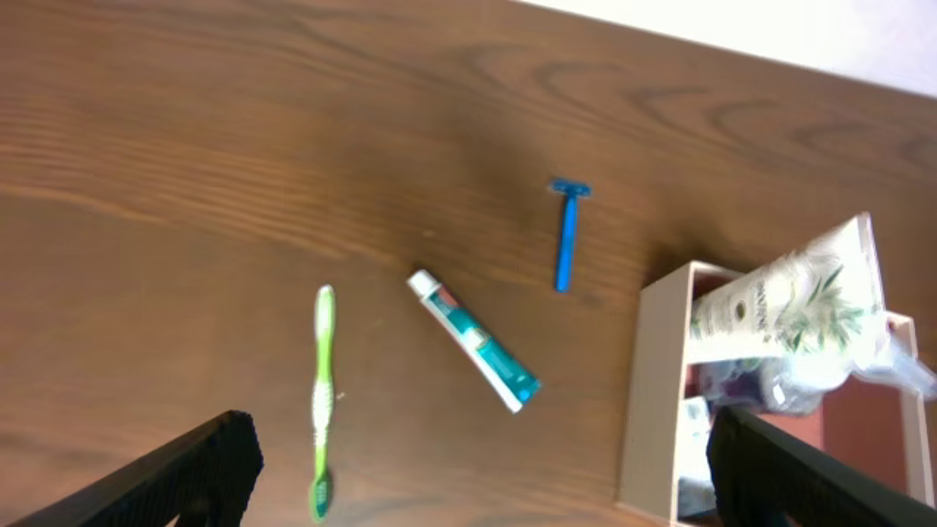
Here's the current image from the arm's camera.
[request] Report the depth value at the green toothbrush at (319, 491). No need to be exact.
[reply] Around 0.36 metres.
[request] Is the tube at (516, 385) sitting left or right of the fingertips?
[reply] For the tube at (516, 385), it's right.
[request] how far do I still have to push forward to be even with the tube at (516, 385)
No need to be exact.
[reply] About 0.24 metres.
[request] Is the green toothbrush at (319, 491) leftward or rightward of the gripper?
[reply] Hmm, left.
